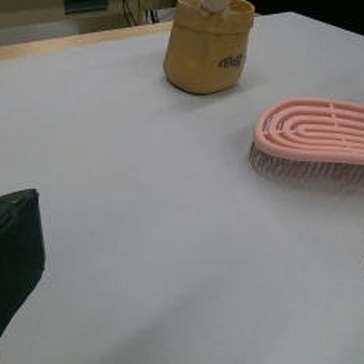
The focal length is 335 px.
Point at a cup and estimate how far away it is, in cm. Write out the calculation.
Location: (208, 45)
Edges: (169, 35), (244, 52)
Size in the image = √((244 - 169)² + (52 - 35)²) = 77 px
Real size ≈ 7.5 cm
Depth = focal length · real size / size in the image = 335 · 7.5 / 77 = 32.6 cm
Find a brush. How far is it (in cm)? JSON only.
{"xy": [332, 134], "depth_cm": 23.6}
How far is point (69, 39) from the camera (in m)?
0.481
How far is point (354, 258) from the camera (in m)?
0.193
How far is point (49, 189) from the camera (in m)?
0.213
